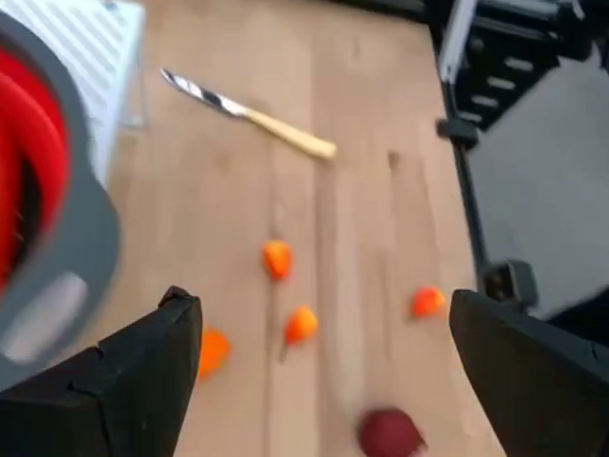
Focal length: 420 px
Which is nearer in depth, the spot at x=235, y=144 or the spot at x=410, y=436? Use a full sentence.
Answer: Comparing the spot at x=235, y=144 with the spot at x=410, y=436, the nearer to the camera is the spot at x=410, y=436.
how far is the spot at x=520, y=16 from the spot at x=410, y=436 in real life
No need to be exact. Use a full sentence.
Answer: Taking depth into account, the spot at x=410, y=436 and the spot at x=520, y=16 are 27 in apart.
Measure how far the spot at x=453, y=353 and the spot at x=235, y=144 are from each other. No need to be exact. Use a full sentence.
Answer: The real-world distance between the spot at x=453, y=353 and the spot at x=235, y=144 is approximately 12 in.
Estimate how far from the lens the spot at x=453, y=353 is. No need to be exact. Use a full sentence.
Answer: The camera is separated from the spot at x=453, y=353 by 17 in.
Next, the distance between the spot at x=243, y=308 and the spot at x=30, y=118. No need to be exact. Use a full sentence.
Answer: The spot at x=243, y=308 and the spot at x=30, y=118 sit about 9 in from each other.
